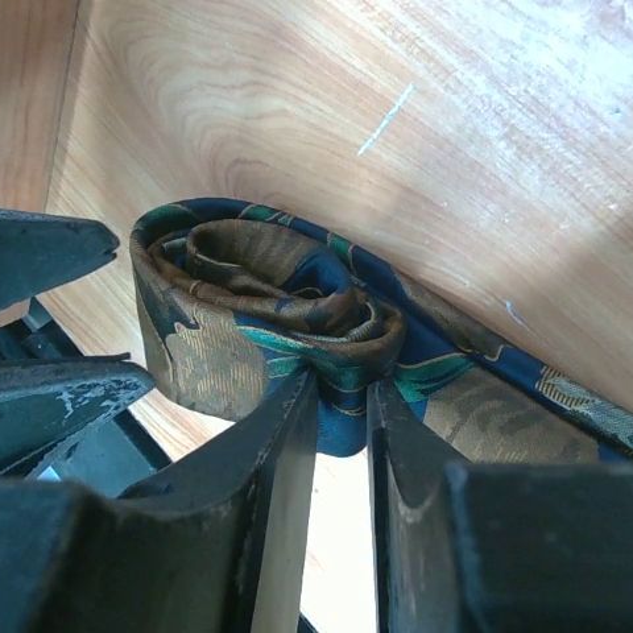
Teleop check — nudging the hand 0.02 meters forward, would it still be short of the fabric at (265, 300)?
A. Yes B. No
B. No
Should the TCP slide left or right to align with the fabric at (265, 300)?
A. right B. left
B. left
